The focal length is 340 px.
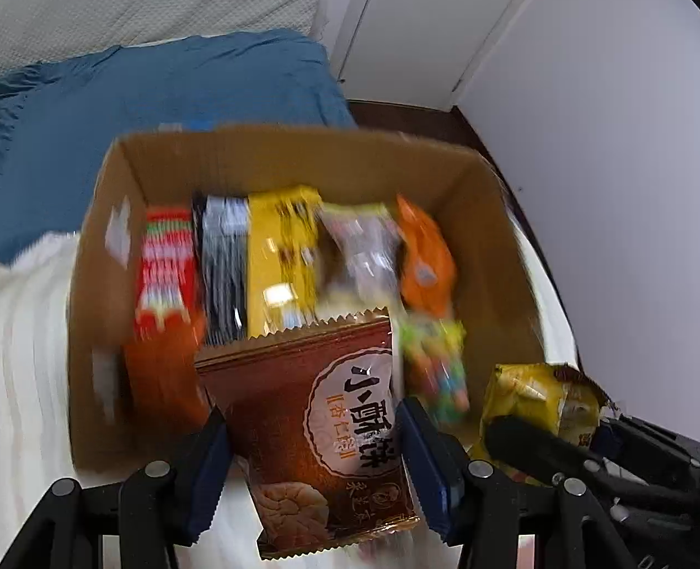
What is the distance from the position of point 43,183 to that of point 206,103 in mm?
518

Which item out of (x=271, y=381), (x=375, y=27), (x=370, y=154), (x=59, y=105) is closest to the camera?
(x=271, y=381)

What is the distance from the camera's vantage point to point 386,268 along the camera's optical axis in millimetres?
296

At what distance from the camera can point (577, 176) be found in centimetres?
134.6

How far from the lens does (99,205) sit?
0.195 meters

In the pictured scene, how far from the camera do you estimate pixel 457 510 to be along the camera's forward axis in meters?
0.064

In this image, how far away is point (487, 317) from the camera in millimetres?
306

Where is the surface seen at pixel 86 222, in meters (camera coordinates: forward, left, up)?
(0.181, 0.181, 0.048)

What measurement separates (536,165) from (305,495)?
6.379 ft

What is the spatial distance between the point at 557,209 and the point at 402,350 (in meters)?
1.683

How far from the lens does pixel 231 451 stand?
9.6 centimetres

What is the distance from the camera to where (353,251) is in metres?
0.293

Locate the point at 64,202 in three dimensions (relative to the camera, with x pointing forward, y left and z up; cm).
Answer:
(60.0, 69.5, 22.4)

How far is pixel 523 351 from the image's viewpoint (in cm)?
26.1

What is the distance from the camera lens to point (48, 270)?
25.0 centimetres

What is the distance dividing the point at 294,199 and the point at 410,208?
0.112m

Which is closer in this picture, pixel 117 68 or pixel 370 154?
pixel 370 154

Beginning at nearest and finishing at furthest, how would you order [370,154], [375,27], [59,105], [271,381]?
[271,381], [370,154], [59,105], [375,27]

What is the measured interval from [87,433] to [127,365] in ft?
0.213

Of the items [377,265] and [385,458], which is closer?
[385,458]

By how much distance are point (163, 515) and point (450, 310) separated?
1.098ft

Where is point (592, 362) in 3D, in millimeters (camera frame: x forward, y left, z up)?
(1422, -1299, -374)
